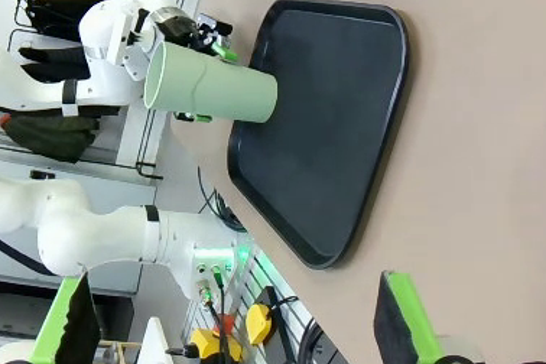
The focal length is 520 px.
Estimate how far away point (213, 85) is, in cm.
63.5
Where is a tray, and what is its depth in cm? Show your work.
Pixel: (304, 165)
Endpoints: (284, 238), (347, 3)
Size in the image = sqrt((347 - 284)^2 + (238 - 3)^2) = 243 px
Physical size ≈ 26.5 cm
Distance from the camera = focal length * physical size / size in the image = 520 * 26.5 / 243 = 56.7 cm
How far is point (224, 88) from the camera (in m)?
0.64
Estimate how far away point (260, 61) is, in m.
0.73
